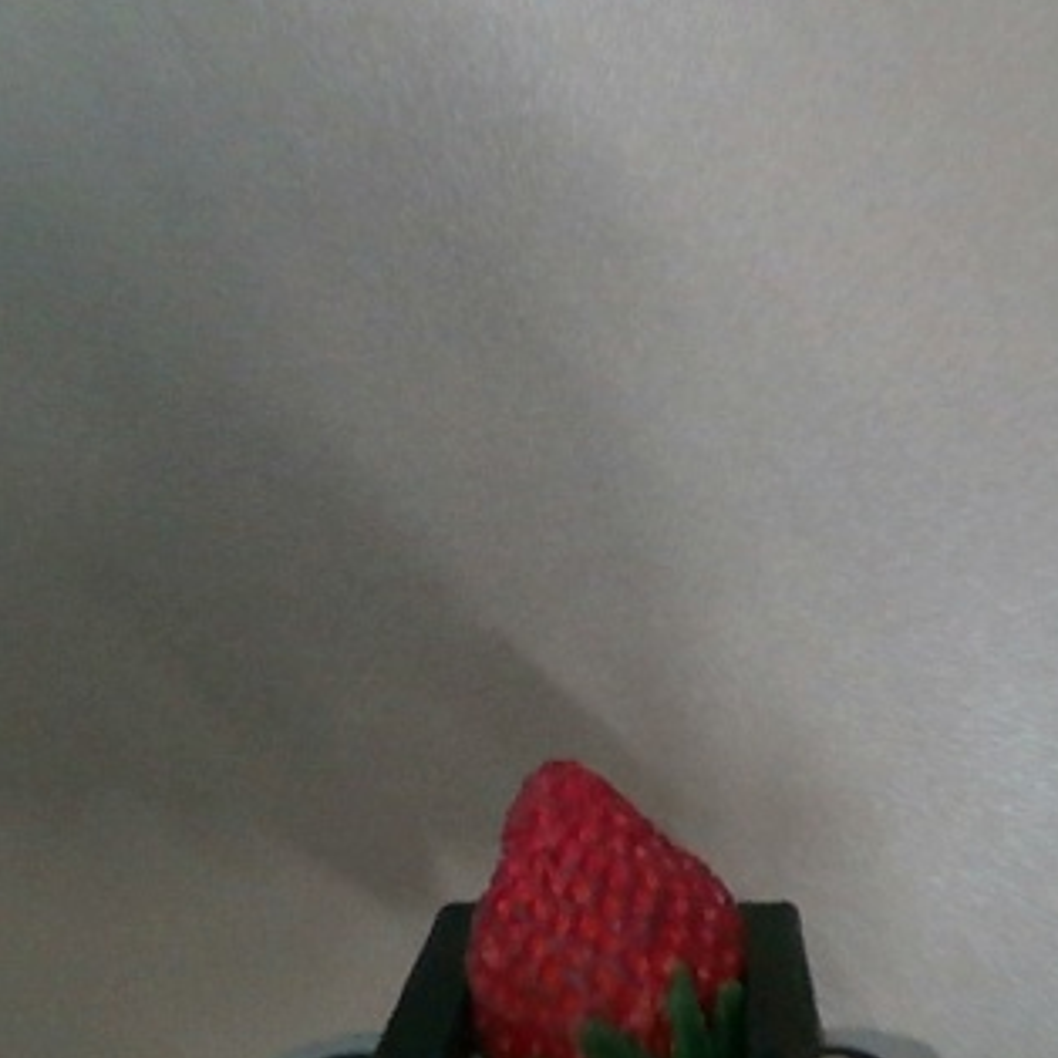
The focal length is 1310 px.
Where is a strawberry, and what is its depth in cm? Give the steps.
Pixel: (601, 958)
Opposite edges: (466, 960), (742, 960)
Span in pixels = 742 - 466 = 276 px
Physical span ≈ 2.9 cm
Distance = focal length × physical span / span in pixels = 1310 × 2.9 / 276 = 13.8 cm
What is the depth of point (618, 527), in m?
0.178
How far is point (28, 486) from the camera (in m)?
0.179
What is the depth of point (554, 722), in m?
0.178
